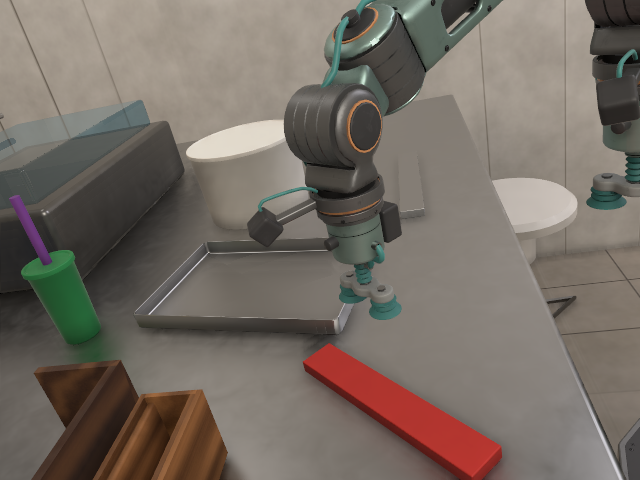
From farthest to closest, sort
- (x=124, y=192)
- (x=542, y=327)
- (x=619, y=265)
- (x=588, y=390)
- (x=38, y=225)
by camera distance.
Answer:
(x=619, y=265)
(x=588, y=390)
(x=124, y=192)
(x=38, y=225)
(x=542, y=327)

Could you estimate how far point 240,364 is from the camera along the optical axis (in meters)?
0.778

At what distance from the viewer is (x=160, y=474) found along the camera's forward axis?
1.602 ft

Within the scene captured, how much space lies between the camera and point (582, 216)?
7.482 feet

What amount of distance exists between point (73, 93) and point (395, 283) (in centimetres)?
197.1

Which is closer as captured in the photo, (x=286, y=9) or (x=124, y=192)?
(x=124, y=192)

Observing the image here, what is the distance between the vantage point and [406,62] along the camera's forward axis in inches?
18.33

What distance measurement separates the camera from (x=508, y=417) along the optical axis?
593mm

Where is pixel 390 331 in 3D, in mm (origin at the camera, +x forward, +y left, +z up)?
(773, -103, -134)

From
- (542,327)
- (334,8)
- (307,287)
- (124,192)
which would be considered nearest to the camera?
(542,327)

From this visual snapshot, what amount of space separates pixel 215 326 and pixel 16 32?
1986 millimetres

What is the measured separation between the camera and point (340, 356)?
71.9cm

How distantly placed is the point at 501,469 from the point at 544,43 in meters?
1.856

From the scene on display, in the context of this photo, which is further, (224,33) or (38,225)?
(224,33)

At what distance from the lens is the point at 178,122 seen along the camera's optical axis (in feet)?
7.525

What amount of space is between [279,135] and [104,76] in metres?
1.404

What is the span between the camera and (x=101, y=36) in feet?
7.082

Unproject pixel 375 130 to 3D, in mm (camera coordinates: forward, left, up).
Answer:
(448, -47, 93)

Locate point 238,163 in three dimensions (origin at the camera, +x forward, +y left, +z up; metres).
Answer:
(1.134, 0.175, 0.164)

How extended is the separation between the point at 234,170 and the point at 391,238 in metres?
0.684

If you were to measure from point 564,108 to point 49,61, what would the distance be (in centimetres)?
211.9

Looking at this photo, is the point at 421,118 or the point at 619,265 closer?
the point at 421,118

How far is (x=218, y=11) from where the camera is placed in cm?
206.1
